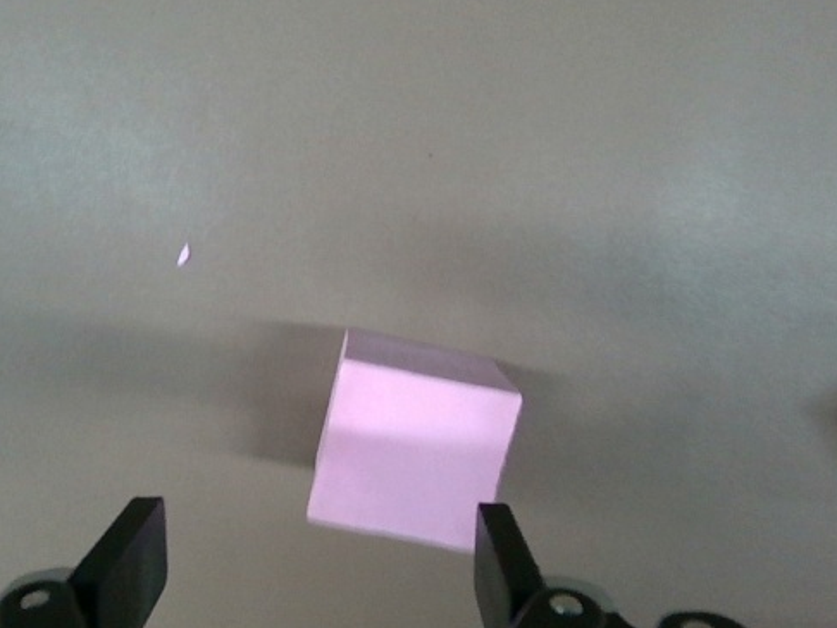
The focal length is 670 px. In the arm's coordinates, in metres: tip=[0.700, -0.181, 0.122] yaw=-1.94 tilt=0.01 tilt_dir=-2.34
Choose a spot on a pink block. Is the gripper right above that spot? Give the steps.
Pink block: pixel (422, 415)
Spot straight below the gripper: (330, 458)
Gap right in the picture ≈ 0.032 m
Gap up in the picture ≈ 0.015 m
Picture right, in the arm's axes = (cos(yaw), sin(yaw)) = (cos(-1.94), sin(-1.94)) = (-0.361, -0.933)
Picture up, in the arm's axes = (-sin(yaw), cos(yaw)) = (0.933, -0.361)
Move = gap right × picture right + gap up × picture up = 0.032 × (-0.361, -0.933) + 0.015 × (0.933, -0.361) = (0.002, -0.035) m
New position = tip + move = (0.700, -0.181) + (0.002, -0.035) = (0.702, -0.216) m
Length of the move = √(0.002² + (-0.035)²) = 0.035 m
Lined up (within 0.02 m)? 0.035 ≥ 0.02, so no
